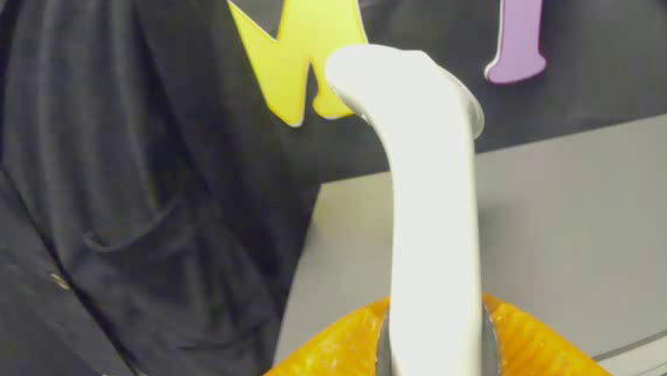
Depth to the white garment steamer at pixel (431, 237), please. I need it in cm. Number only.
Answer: 12.9
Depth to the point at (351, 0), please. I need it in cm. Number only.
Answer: 56.7
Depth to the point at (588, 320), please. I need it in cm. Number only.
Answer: 17.8
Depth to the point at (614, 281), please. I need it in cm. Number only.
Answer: 19.3
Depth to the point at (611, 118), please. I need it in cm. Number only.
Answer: 61.9
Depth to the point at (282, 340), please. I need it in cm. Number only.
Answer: 25.1
